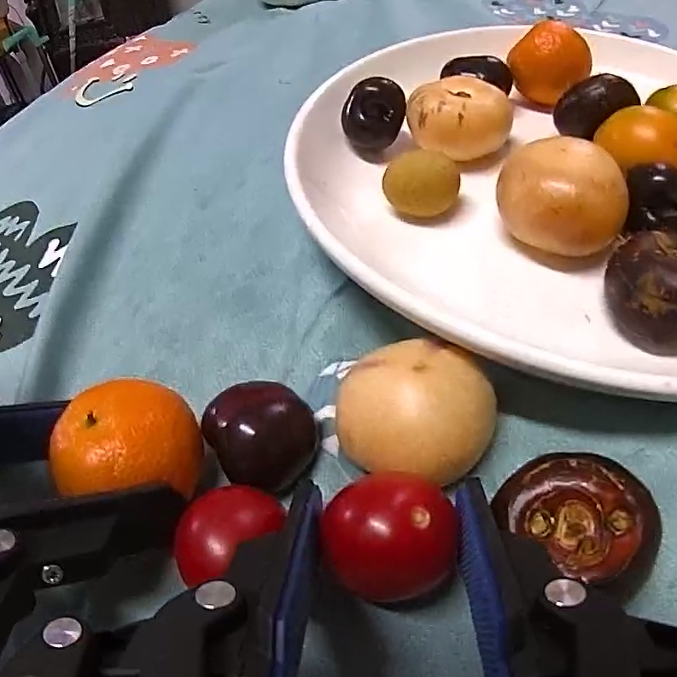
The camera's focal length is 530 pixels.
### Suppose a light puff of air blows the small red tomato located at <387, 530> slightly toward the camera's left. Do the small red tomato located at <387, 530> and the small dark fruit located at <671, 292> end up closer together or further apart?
further apart

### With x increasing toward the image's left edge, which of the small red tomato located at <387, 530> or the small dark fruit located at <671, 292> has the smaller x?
the small dark fruit

